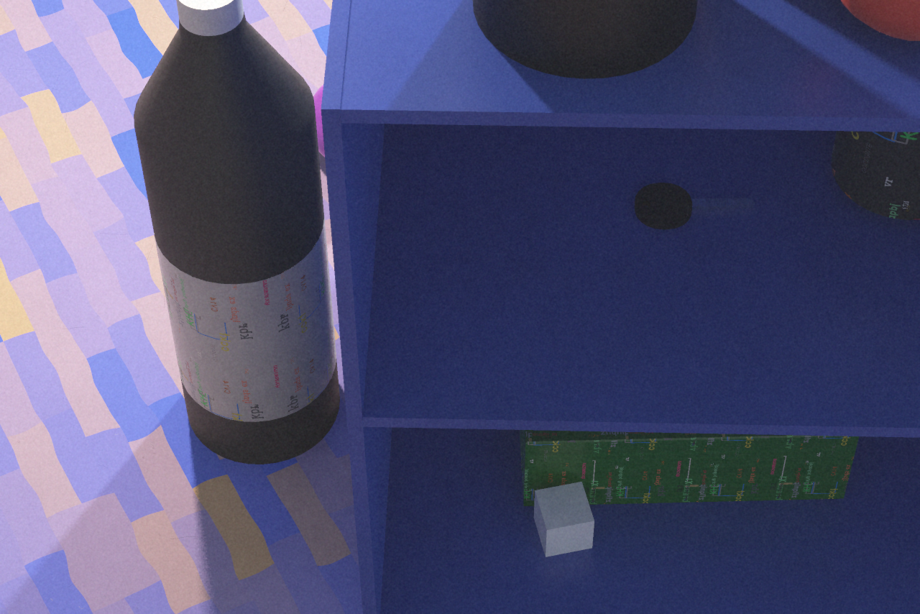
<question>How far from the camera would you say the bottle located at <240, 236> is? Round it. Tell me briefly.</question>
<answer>The scene depth at the bottle located at <240, 236> is 38in.</answer>
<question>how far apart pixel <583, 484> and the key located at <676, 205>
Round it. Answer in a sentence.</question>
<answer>The actual distance between pixel <583, 484> and the key located at <676, 205> is close to 7in.</answer>
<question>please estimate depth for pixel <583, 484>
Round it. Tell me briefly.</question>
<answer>The range from the camera to pixel <583, 484> is 42in.</answer>
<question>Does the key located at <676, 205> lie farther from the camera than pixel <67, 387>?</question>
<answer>no</answer>
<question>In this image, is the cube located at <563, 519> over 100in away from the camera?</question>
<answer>no</answer>
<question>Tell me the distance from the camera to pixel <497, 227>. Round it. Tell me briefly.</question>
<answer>The depth of pixel <497, 227> is 38in.</answer>
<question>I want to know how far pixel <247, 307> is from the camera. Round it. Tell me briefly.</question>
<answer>Pixel <247, 307> lies at roughly 40in from the camera.</answer>
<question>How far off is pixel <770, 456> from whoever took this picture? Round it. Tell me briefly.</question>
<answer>Pixel <770, 456> has a depth from the camera of 42in.</answer>
